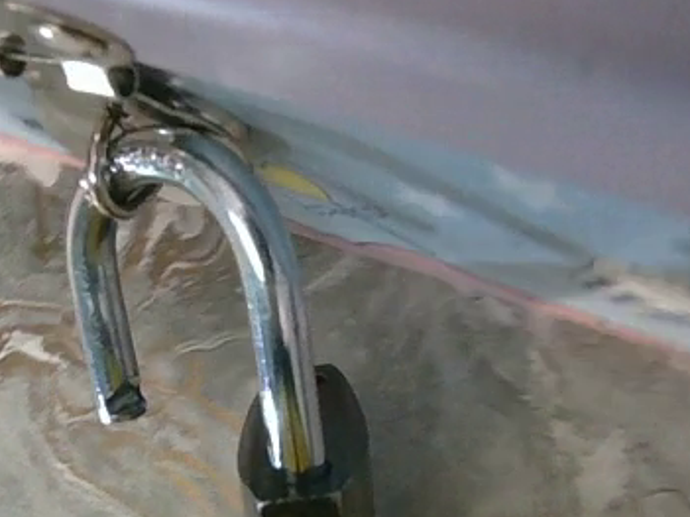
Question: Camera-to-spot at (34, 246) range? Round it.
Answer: approximately 0.12 metres

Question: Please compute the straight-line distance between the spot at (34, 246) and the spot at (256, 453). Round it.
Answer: approximately 0.07 metres

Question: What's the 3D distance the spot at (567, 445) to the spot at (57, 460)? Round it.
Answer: approximately 0.07 metres

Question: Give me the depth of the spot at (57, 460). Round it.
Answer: approximately 0.11 metres

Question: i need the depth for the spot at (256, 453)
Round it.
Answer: approximately 0.07 metres

